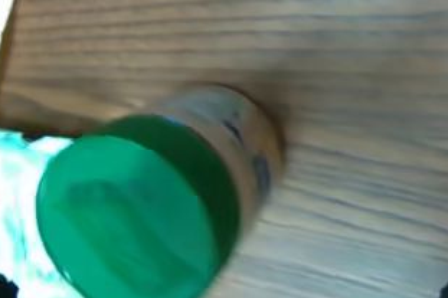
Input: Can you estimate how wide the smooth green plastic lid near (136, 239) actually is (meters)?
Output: 0.065
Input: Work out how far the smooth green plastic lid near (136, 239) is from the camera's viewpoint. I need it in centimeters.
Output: 14.3
